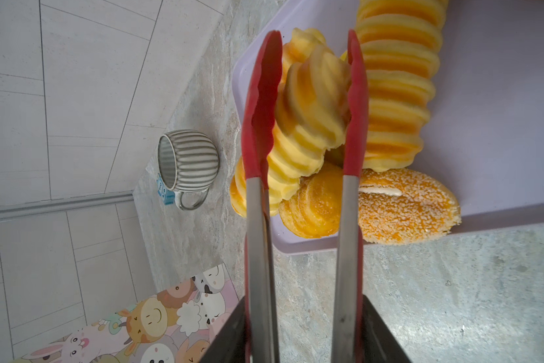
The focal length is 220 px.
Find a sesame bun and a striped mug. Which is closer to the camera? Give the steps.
Sesame bun: pixel (405, 204), depth: about 16.1 cm
Striped mug: pixel (187, 160), depth: about 34.5 cm
Compare the depths: 16.1 < 34.5
Closer: sesame bun
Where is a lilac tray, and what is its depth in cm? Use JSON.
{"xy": [528, 105], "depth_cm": 14.9}
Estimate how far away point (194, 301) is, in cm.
34.5
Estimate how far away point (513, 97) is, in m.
0.153
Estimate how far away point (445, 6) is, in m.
0.150
